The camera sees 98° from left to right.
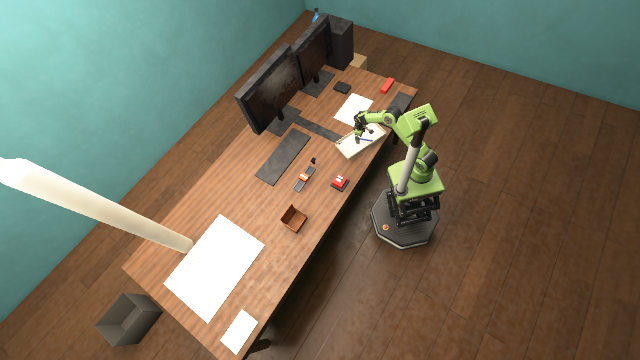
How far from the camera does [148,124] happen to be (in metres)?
2.922

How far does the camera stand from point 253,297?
1.731 m

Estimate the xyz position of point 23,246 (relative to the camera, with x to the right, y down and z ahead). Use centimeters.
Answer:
(-261.2, 58.6, 246.5)

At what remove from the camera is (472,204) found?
101.44 inches

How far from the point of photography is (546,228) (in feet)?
7.903

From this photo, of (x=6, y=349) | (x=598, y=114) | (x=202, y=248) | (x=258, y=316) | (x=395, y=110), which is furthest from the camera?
(x=598, y=114)

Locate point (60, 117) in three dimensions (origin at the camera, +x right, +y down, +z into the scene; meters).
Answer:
(-2.098, -0.505, 2.262)

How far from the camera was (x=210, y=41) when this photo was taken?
308.5 centimetres

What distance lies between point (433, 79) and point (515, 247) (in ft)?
6.579

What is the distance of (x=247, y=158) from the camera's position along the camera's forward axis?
2200 mm

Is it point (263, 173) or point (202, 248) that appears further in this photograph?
point (263, 173)

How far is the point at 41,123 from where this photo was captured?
217.8cm

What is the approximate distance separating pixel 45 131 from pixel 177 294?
5.734ft

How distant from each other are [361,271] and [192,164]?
2163 millimetres

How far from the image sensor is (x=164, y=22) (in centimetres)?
259.4

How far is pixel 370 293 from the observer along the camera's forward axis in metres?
2.343

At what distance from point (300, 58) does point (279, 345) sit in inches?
87.67

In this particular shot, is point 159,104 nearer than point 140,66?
No

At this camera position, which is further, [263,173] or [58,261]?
[58,261]

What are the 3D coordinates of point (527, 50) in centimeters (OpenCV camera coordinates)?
(217.5, -135.7, 293.3)

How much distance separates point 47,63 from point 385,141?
2.565 meters

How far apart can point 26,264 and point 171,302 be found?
1.901m

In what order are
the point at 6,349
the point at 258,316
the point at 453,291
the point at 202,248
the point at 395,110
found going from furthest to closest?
the point at 6,349
the point at 453,291
the point at 202,248
the point at 258,316
the point at 395,110
